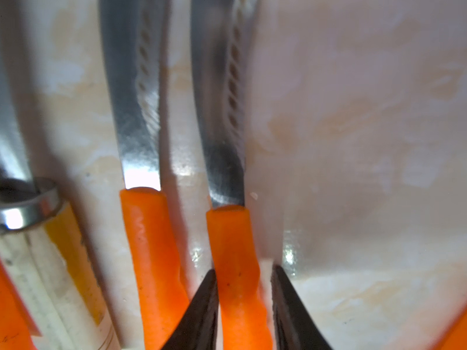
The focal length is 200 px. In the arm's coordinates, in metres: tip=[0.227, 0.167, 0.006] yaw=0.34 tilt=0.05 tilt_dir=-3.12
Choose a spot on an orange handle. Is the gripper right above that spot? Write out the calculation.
Orange handle: pixel (247, 334)
Going straight down, the gripper lands at: (247, 281)
Error right in the picture: about 0.001 m
Error up in the picture: about -0.013 m
Picture right, in the arm's axes = (cos(yaw), sin(yaw)) = (cos(0.34), sin(0.34)) = (0.943, 0.333)
Picture up, in the arm's axes = (-sin(yaw), cos(yaw)) = (-0.333, 0.943)
Move = error right * picture right + error up * picture up = 0.001 * (0.943, 0.333) + (-0.013) * (-0.333, 0.943) = (0.005, -0.012) m
Target = tip + move = (0.227, 0.167) + (0.005, -0.012) = (0.232, 0.155) m
Distance to move = sqrt(0.005^2 + (-0.012)^2) = 0.013 m
Lined up (within 0.02 m)? 0.013 < 0.02, so yes
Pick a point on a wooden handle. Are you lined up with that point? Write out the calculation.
Wooden handle: pixel (43, 253)
Going straight down, the gripper lands at: (247, 281)
Error right in the picture: about -0.072 m
Error up in the picture: about 0.032 m
Picture right, in the arm's axes = (cos(yaw), sin(yaw)) = (cos(0.34), sin(0.34)) = (0.943, 0.333)
Picture up, in the arm's axes = (-sin(yaw), cos(yaw)) = (-0.333, 0.943)
Move = error right * picture right + error up * picture up = -0.072 * (0.943, 0.333) + 0.032 * (-0.333, 0.943) = (-0.079, 0.006) m
Target = tip + move = (0.227, 0.167) + (-0.079, 0.006) = (0.148, 0.173) m
Distance to move = sqrt((-0.079)^2 + 0.006^2) = 0.079 m
Lined up (within 0.02 m)? 0.079 >= 0.02, so no
